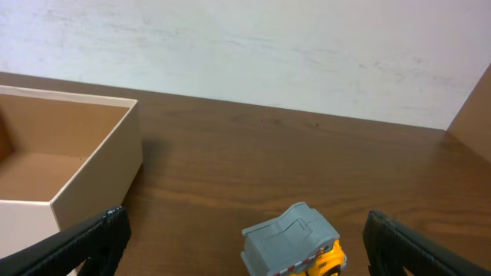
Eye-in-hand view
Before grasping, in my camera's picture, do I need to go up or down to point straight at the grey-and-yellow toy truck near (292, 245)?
Down
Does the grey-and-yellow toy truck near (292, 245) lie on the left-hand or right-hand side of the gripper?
Right
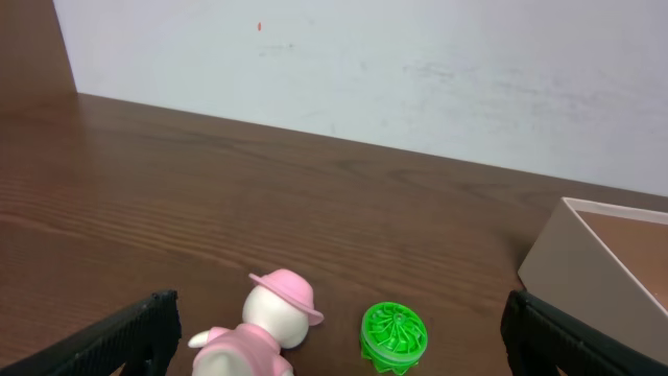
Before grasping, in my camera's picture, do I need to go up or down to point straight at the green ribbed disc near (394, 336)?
Down
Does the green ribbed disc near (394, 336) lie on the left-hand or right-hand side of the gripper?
Right
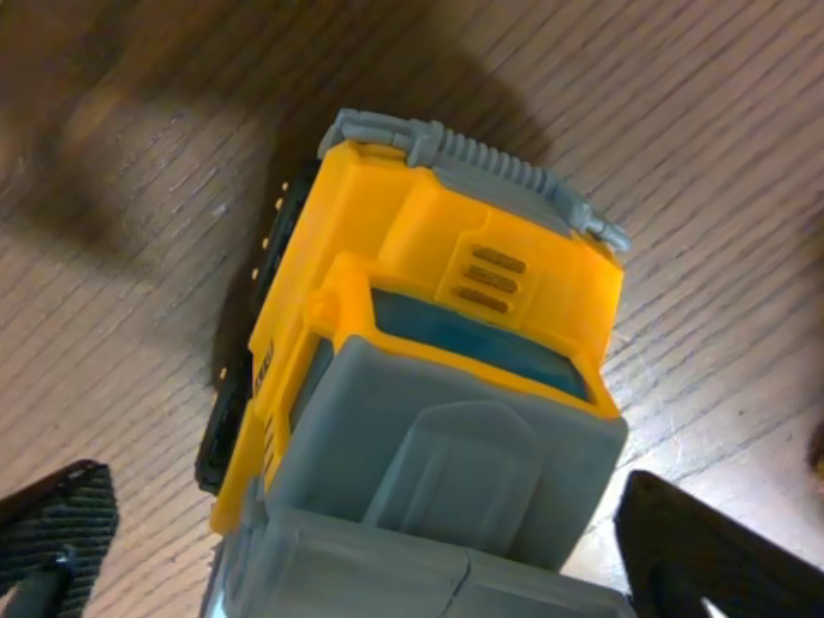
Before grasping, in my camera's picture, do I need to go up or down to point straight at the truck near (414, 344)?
Up
